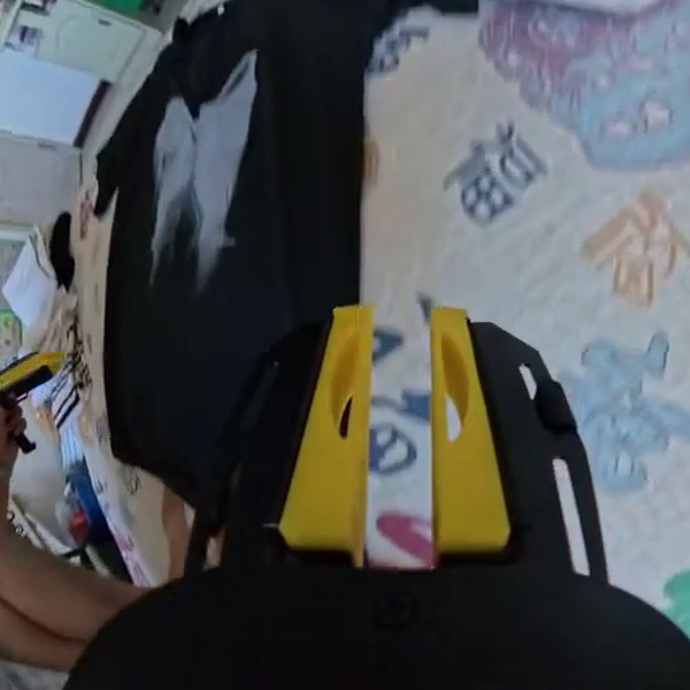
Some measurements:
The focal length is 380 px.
* **the surface at x=643, y=329 camera depth:** 14.9 centimeters.
* **the surface at x=113, y=282 farther than the surface at x=322, y=105 by:** 25.6 centimeters.
* **range to the surface at x=477, y=2:** 18.5 centimeters.
* **the surface at x=218, y=412 camera range:** 35.7 centimeters.
* **depth at the surface at x=643, y=296:** 14.8 centimeters.
* **the surface at x=521, y=67 z distance from camera:** 17.3 centimeters.
* **line length the surface at x=113, y=282 to the surface at x=643, y=329:** 62.7 centimeters.
